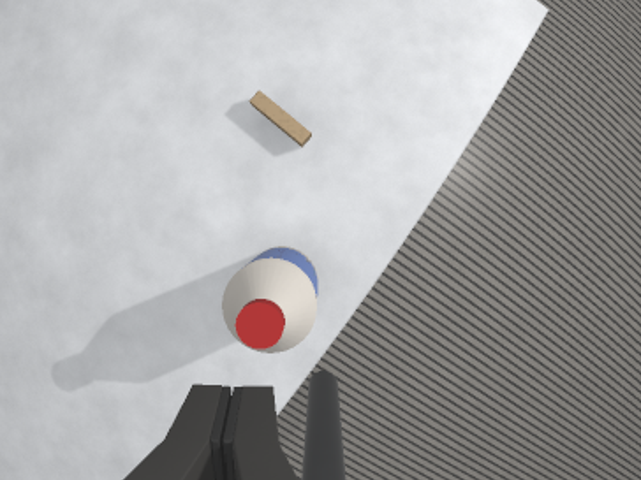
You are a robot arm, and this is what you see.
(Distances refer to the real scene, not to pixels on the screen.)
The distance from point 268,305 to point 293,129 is 201 millimetres.
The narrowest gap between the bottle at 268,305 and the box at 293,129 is 98 millimetres.
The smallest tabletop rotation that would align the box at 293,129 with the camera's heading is 50 deg.
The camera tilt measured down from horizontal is 86 deg.
